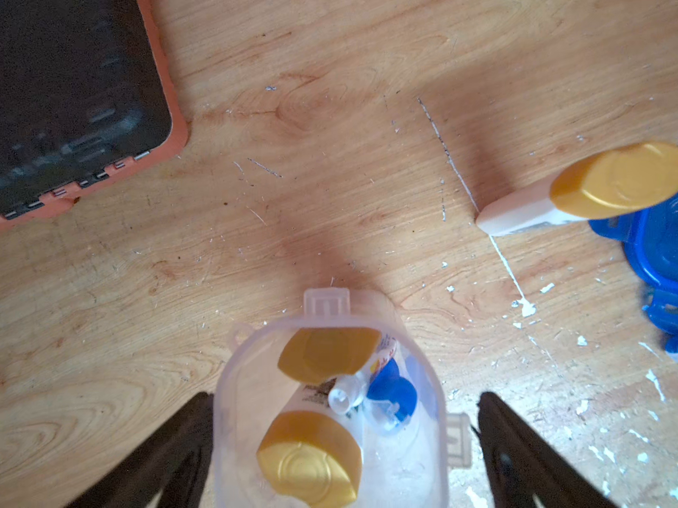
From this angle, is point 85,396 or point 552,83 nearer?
point 552,83

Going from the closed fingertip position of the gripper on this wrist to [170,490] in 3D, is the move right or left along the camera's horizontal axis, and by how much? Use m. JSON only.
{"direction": "left", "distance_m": 0.042}

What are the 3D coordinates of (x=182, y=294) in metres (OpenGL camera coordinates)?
(-0.132, -0.032, -0.247)

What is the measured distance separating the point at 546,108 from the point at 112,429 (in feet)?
1.42

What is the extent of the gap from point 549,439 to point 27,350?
0.44 meters

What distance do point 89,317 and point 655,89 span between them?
0.49 m

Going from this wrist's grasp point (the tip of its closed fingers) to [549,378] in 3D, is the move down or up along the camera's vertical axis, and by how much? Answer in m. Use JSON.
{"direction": "down", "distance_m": 0.039}

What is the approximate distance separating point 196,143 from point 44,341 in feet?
0.70

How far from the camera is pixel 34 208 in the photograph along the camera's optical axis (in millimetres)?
231

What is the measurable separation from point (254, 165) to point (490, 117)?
19.4cm

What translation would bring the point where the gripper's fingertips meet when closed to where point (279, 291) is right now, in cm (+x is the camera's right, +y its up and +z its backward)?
(-5.1, 2.0, -14.0)

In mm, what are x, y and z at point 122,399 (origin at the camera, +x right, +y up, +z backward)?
(-185, -116, -252)

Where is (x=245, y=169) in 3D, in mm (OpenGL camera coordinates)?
(-79, 67, -243)

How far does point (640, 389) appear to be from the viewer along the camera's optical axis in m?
0.20

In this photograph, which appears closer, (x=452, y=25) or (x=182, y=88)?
(x=452, y=25)

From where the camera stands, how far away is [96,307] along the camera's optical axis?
0.26 meters

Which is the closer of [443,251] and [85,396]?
[443,251]

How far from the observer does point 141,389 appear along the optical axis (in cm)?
25.0

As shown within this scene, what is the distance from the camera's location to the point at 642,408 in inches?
7.93

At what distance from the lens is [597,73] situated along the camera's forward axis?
0.687 feet

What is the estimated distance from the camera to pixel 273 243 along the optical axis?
0.782 ft

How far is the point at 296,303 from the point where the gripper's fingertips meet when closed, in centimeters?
14.4

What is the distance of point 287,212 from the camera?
237mm

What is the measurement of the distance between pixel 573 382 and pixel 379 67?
27.2cm

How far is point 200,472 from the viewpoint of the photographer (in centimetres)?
8.5
